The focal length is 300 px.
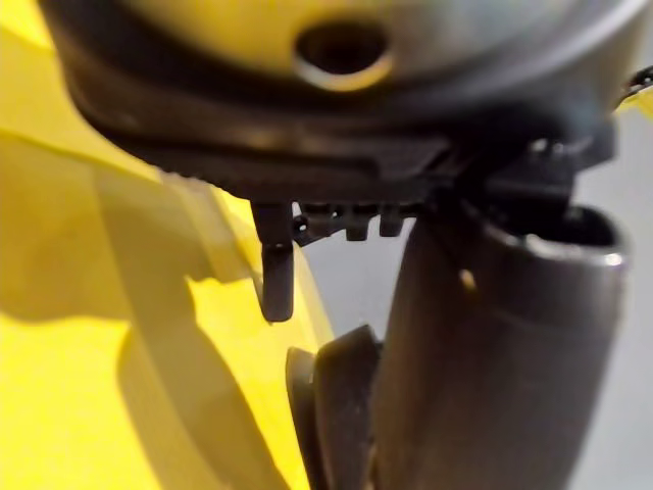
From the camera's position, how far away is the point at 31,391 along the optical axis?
0.189ft

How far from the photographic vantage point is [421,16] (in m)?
0.04

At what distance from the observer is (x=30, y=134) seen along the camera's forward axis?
0.267ft

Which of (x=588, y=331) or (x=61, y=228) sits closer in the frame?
(x=588, y=331)

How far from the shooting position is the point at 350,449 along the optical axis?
119mm

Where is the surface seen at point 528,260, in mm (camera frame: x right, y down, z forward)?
(27, 0, 43)

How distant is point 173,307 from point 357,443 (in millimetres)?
85

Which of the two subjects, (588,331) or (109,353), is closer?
(588,331)

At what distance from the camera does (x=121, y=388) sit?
0.234 ft

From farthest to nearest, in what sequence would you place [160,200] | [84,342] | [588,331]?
[160,200] → [84,342] → [588,331]

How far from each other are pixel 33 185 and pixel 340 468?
0.427 ft

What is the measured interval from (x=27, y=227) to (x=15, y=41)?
0.07 metres

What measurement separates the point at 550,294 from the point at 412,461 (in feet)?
0.15

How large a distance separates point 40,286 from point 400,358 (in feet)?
0.27

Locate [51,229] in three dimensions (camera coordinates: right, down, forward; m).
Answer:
(-0.071, -0.008, 0.075)

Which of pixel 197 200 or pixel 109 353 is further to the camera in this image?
pixel 197 200

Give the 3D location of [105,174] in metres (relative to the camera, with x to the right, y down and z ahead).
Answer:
(-0.077, -0.029, 0.101)

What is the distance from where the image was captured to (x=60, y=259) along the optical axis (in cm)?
7.3

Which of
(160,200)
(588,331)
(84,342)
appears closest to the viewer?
(588,331)

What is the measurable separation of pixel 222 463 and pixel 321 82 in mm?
101

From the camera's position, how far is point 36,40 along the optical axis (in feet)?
0.31

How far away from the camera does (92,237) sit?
83 millimetres

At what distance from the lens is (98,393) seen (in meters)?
0.07
